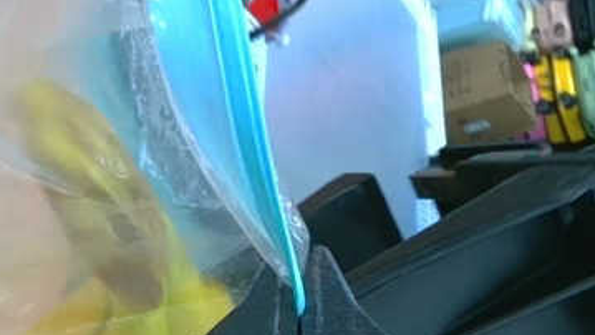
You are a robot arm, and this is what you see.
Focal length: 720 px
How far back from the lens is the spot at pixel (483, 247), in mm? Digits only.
161
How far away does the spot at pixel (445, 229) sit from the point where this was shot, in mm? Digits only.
163
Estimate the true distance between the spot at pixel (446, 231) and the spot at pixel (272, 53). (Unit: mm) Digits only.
510
